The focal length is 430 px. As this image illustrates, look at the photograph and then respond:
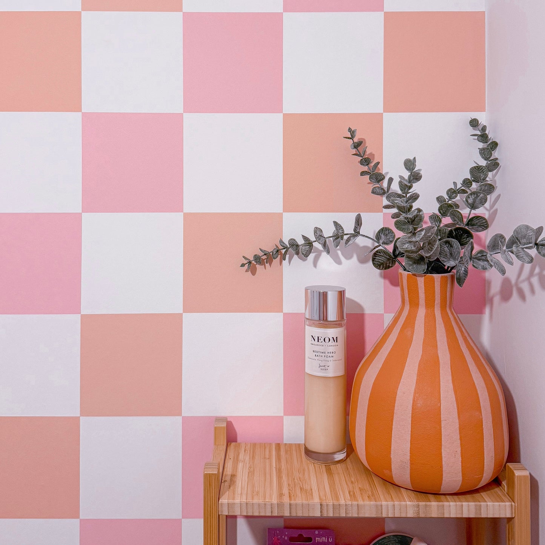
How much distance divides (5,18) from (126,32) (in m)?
0.22

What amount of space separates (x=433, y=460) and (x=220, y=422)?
1.21ft

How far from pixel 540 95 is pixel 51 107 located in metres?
0.80

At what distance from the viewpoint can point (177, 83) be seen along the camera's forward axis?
0.78 m

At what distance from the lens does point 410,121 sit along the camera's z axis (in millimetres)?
783

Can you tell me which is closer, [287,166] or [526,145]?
[526,145]

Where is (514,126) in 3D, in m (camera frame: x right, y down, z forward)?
(0.38, -0.23, 0.68)

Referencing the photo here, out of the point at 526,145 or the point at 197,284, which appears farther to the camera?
the point at 197,284

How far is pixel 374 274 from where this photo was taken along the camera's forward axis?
31.3 inches

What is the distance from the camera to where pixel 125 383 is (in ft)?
2.62

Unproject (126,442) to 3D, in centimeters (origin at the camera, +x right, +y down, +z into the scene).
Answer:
(-27, 31, 80)

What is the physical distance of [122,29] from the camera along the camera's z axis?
0.78m

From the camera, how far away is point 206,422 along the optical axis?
80 centimetres

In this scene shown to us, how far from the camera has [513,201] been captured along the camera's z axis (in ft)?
2.26

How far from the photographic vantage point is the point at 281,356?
80cm

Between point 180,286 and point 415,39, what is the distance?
614 mm

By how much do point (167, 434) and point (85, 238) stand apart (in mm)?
392

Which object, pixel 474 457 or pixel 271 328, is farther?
pixel 271 328

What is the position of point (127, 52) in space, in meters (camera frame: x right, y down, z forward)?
(-0.26, -0.40, 0.78)

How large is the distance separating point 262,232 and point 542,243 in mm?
435

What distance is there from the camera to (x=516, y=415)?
2.24ft
